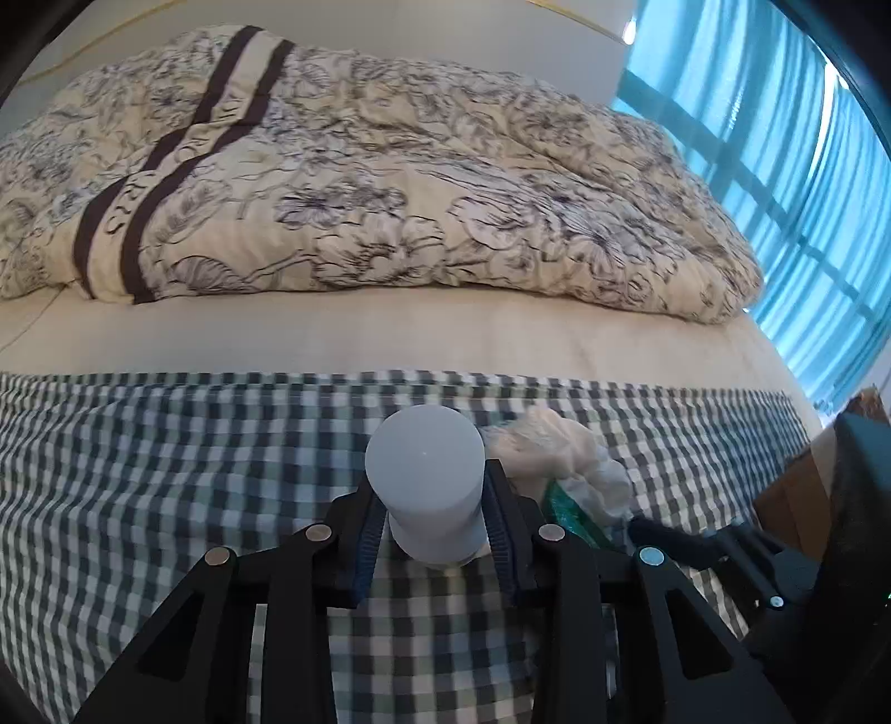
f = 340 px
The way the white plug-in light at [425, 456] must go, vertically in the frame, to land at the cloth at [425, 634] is down.
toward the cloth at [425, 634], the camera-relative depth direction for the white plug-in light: farther
